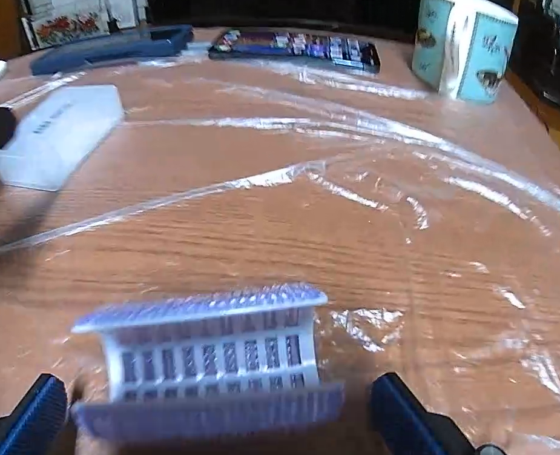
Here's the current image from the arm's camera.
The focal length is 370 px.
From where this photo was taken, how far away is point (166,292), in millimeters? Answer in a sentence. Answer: From where the picture was taken, point (166,292) is about 138 mm away.
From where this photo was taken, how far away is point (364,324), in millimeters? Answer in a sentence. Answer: From where the picture was taken, point (364,324) is about 132 mm away.
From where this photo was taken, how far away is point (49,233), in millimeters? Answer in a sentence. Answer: From where the picture was taken, point (49,233) is about 157 mm away.
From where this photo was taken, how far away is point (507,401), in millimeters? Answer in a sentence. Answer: From where the picture was taken, point (507,401) is about 111 mm away.
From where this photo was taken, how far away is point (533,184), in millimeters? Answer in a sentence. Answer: From where the picture was taken, point (533,184) is about 200 mm away.
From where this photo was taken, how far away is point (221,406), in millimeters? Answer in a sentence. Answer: From where the picture was taken, point (221,406) is about 80 mm away.
